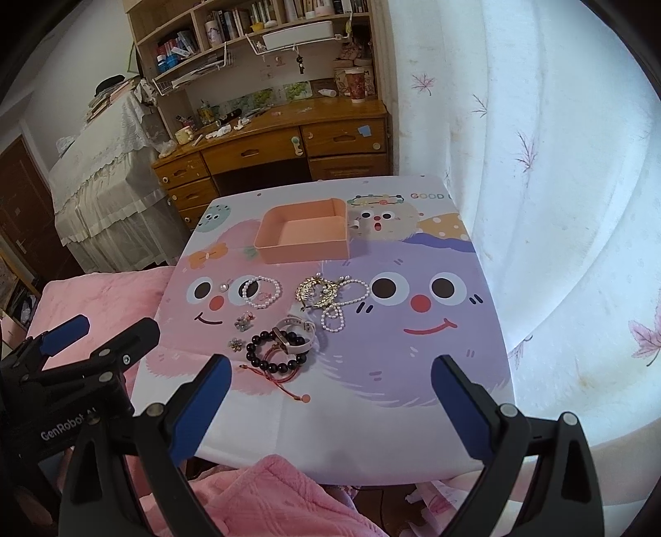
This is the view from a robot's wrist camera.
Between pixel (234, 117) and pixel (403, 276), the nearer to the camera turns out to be pixel (403, 276).
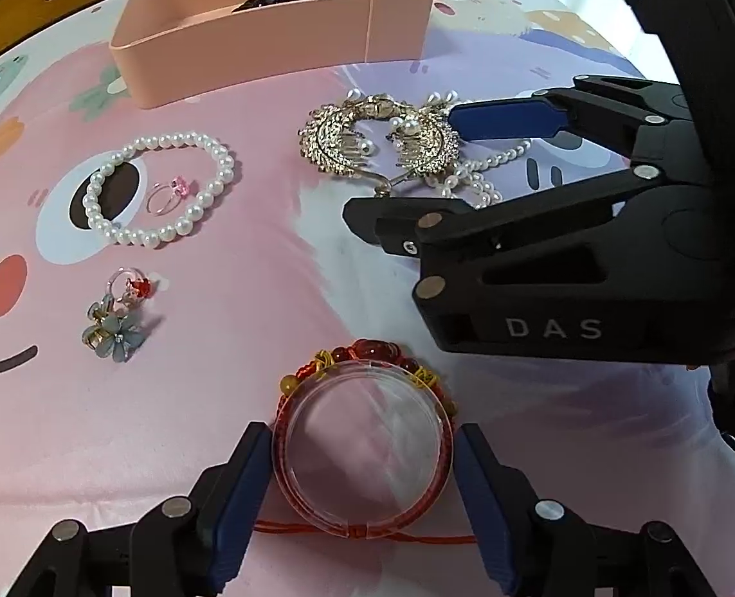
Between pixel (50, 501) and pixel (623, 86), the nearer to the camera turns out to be pixel (50, 501).
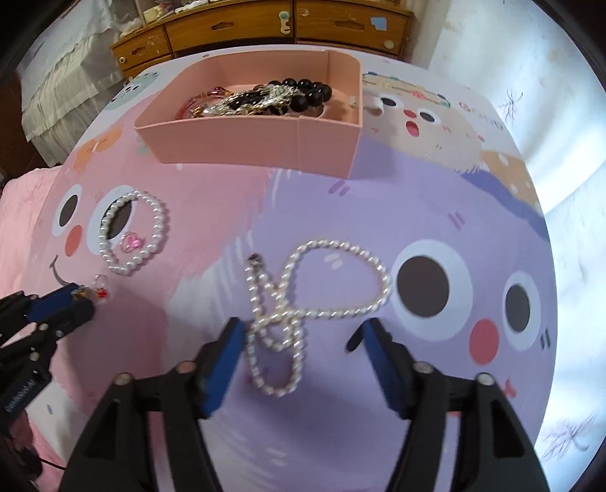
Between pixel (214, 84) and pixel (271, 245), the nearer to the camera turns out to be pixel (271, 245).
